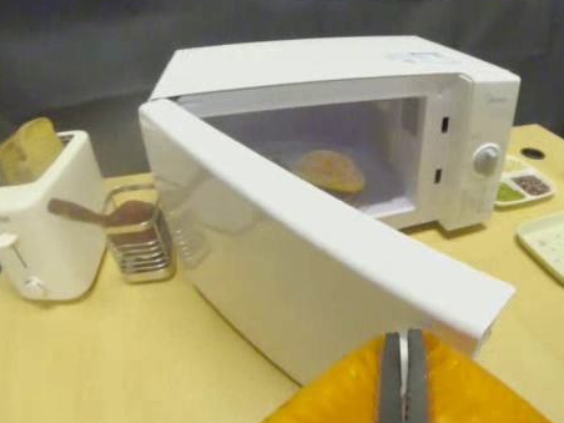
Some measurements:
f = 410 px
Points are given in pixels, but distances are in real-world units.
range the spot at <292, 97> to the spot at <326, 19>: 19.5 inches.
the spot at <216, 288> camera depth: 15.5 inches.
range offset the spot at <326, 19> behind the spot at <292, 97>: 14.2 inches.
the spot at <377, 26> z distance from camera: 31.7 inches.
the spot at <155, 204> depth value: 20.9 inches.
the spot at <226, 414> distance from lens: 14.0 inches.
viewer distance to the spot at <542, 136>: 32.6 inches.
